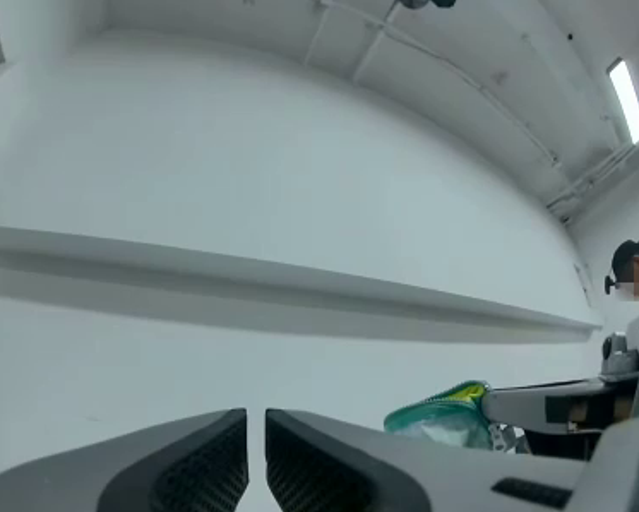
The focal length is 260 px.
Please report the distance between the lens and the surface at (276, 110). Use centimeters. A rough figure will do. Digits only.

115

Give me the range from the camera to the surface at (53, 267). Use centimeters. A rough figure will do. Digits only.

52

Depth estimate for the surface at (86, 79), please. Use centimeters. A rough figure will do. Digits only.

76

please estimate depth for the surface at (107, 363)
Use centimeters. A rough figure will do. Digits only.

49

